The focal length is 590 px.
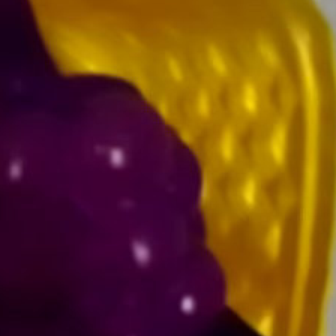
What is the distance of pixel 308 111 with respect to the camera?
16.8 cm

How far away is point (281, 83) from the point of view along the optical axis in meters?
0.175

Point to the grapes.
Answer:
[36, 230]

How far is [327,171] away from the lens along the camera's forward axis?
0.168 m

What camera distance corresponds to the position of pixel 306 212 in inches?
6.69

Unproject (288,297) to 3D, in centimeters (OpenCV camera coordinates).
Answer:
(3.8, 3.9, 17.4)

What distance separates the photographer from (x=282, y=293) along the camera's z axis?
6.95 inches

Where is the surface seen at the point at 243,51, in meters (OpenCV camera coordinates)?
(0.024, -0.036, 0.179)

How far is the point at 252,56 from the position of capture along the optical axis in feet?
0.584

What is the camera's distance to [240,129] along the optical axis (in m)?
0.186

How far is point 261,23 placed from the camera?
0.172 meters
